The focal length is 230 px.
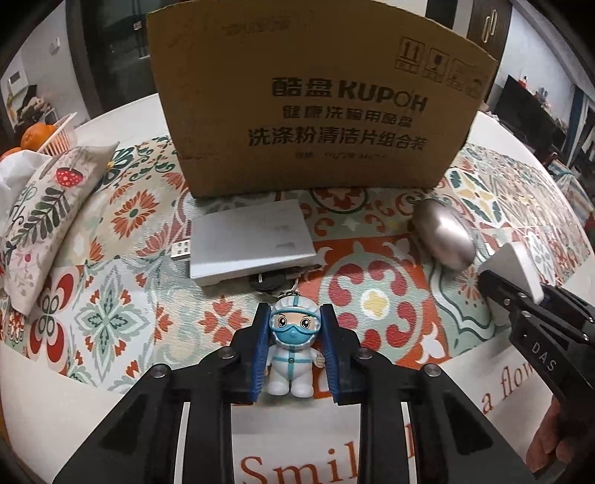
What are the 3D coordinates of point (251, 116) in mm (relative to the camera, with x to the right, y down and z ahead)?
(-26, -80, 116)

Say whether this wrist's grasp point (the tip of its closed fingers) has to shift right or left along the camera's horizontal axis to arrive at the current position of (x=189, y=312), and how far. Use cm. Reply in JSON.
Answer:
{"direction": "left", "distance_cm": 6.3}

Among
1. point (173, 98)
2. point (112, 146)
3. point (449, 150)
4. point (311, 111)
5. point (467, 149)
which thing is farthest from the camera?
point (467, 149)

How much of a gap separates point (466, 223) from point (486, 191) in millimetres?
146

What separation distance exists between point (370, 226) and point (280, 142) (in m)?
0.09

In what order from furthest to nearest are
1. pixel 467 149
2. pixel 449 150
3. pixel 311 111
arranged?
pixel 467 149, pixel 449 150, pixel 311 111

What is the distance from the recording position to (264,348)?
9.5cm

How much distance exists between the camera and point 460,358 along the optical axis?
0.364 feet

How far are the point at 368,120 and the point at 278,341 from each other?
140 millimetres

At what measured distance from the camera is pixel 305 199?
17.5 cm

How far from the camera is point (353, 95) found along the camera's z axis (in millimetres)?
109

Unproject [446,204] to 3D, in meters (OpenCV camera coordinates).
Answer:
(0.115, -0.038, 0.144)

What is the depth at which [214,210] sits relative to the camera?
0.17 metres

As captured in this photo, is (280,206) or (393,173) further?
(393,173)

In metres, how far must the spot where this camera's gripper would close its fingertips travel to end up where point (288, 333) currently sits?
0.03

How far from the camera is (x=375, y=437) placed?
0.134 feet

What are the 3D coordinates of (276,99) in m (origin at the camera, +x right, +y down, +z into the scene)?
(-0.010, -0.087, 0.108)

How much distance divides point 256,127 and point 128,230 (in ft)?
0.44

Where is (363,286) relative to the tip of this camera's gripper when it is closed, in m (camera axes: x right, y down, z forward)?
(0.043, -0.014, 0.008)

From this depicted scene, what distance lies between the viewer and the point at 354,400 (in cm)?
6.3

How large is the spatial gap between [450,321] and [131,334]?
0.696 feet

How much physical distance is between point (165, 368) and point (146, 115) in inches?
17.04

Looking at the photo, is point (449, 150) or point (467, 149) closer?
point (449, 150)

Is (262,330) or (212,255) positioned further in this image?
(212,255)

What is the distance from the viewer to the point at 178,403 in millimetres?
62

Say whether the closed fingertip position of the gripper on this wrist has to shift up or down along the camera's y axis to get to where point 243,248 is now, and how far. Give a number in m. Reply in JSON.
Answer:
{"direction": "up", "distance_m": 0.037}

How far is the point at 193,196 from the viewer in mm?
164
